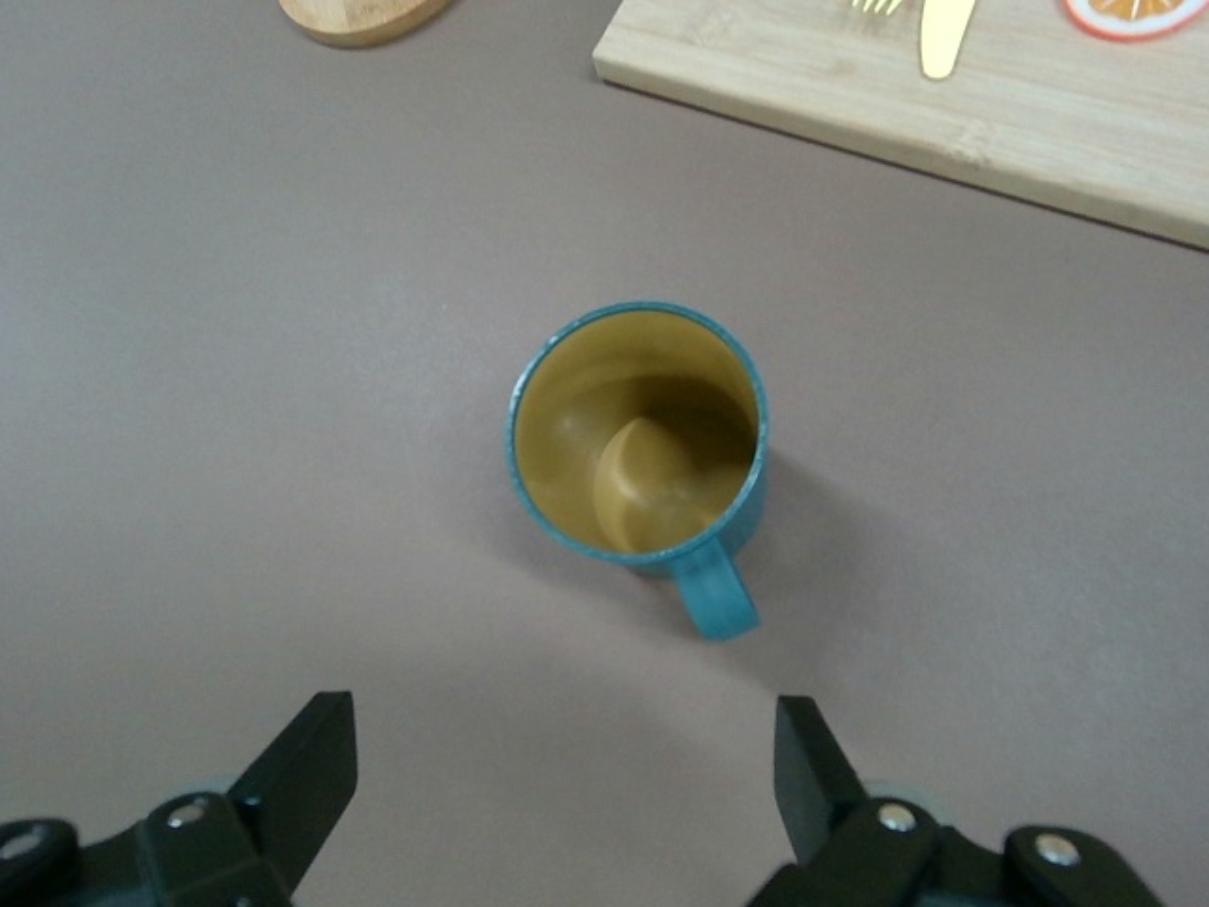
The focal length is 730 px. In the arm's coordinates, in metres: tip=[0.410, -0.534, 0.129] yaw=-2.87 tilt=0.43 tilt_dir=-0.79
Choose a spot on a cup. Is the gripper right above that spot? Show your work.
Cup: at (643, 463)
Going straight down, the gripper lands at: (663, 710)
Offset right in the picture ~ -0.005 m
Offset up in the picture ~ 0.102 m
Picture right, in the arm's axes = (cos(yaw), sin(yaw)) = (cos(-2.87), sin(-2.87)) = (-0.963, -0.268)
Picture up, in the arm's axes = (-sin(yaw), cos(yaw)) = (0.268, -0.963)
Move = offset right * picture right + offset up * picture up = -0.005 * (-0.963, -0.268) + 0.102 * (0.268, -0.963) = (0.032, -0.097) m
Target = tip + move = (0.410, -0.534) + (0.032, -0.097) = (0.442, -0.631) m
Length of the move = sqrt(0.032**2 + (-0.097)**2) = 0.102 m
Lined up (within 0.02 m)? 0.102 >= 0.02, so no
